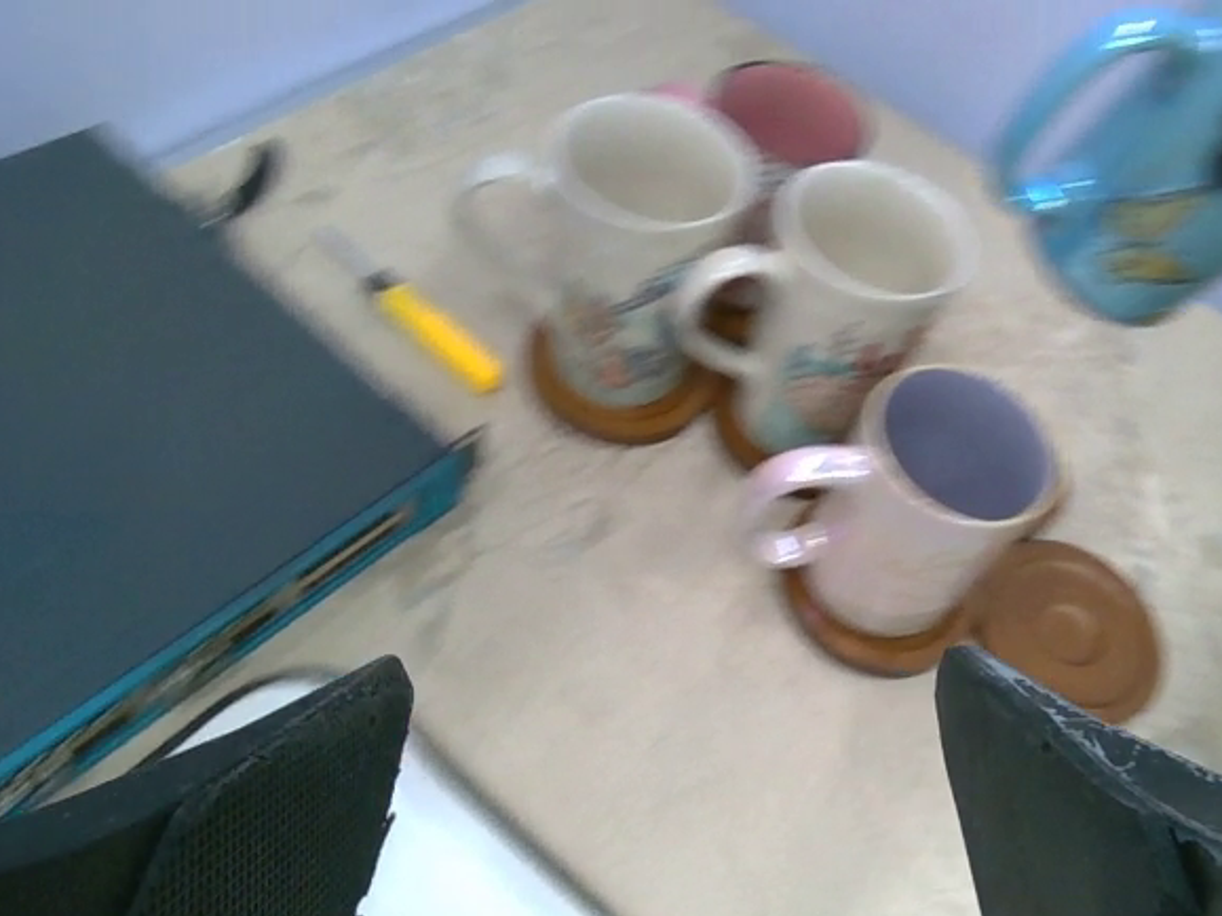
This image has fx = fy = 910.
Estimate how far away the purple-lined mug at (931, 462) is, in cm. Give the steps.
Real size ≈ 13.3 cm
Edges: (809, 585), (1006, 388)
Apparent size = sqrt((1006 - 809)^2 + (585 - 388)^2) = 279 px
Distance = focal length * real size / apparent size = 910 * 13.3 / 279 = 43.4 cm
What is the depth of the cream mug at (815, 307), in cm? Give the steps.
Real size ≈ 13.6 cm
Edges: (736, 379), (944, 194)
Apparent size = sqrt((944 - 736)^2 + (379 - 194)^2) = 278 px
Distance = focal length * real size / apparent size = 910 * 13.6 / 278 = 44.5 cm
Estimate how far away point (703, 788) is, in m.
0.414
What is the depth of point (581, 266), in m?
0.420
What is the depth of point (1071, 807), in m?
0.095
